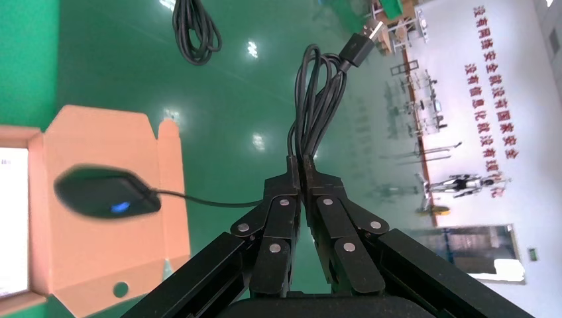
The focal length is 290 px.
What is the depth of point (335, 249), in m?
0.088
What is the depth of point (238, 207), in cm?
79.3
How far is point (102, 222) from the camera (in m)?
0.461
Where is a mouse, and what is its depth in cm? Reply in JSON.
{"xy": [104, 192], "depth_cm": 47.3}
